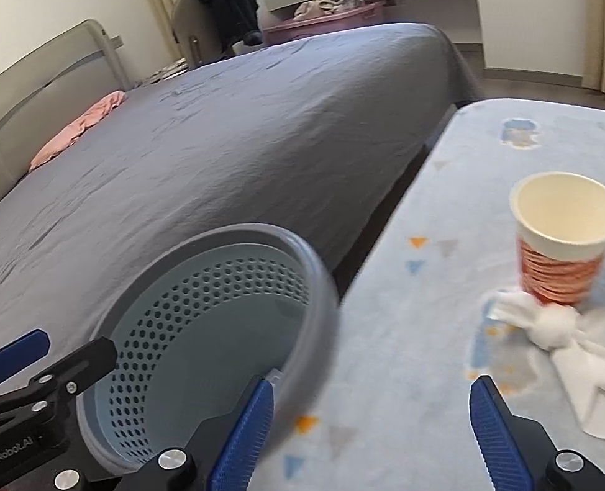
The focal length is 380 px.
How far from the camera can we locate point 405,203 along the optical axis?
359mm

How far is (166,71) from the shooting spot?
2.17m

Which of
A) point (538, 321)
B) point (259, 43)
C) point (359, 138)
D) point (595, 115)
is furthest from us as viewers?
point (259, 43)

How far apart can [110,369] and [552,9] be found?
199.1 centimetres

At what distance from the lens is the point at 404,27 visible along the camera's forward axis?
933mm

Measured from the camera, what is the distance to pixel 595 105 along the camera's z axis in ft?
4.03

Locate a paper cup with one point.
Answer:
[565,240]

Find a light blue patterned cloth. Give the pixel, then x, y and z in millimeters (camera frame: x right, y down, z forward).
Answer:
(410, 473), at (56, 126, 177)

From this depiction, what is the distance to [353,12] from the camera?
6.197 feet

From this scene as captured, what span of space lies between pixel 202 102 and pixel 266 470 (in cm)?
88.8

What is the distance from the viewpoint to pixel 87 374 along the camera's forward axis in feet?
0.49

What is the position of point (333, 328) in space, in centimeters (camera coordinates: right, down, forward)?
(2.2, 5.9, 26.7)

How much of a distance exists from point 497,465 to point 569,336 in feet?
0.50

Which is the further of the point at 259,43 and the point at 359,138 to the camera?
the point at 259,43

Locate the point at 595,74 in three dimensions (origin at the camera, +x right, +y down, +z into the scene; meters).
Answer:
(1.256, -0.853, 1.231)

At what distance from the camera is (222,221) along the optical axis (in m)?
0.50

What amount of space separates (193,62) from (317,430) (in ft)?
6.73

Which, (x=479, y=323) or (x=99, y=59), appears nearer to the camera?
(x=479, y=323)

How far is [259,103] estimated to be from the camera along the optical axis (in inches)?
27.06
